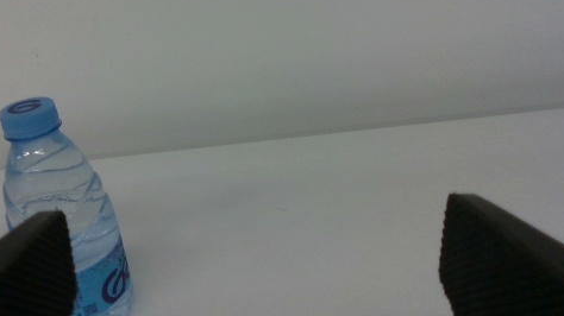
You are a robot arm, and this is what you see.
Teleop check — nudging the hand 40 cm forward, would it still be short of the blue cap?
No.
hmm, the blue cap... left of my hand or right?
Left.
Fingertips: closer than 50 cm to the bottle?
Yes.
